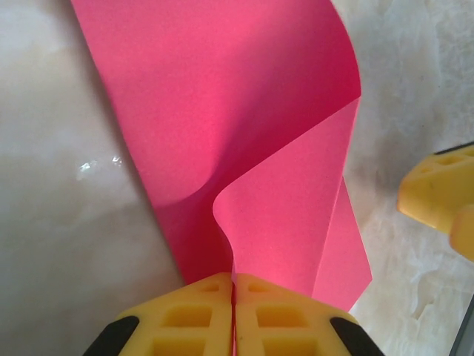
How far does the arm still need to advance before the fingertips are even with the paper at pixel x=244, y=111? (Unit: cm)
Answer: 4.0 centimeters
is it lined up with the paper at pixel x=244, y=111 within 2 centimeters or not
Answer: No
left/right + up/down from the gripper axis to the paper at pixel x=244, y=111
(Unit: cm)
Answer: Right: 0.4 centimeters / up: 4.7 centimeters
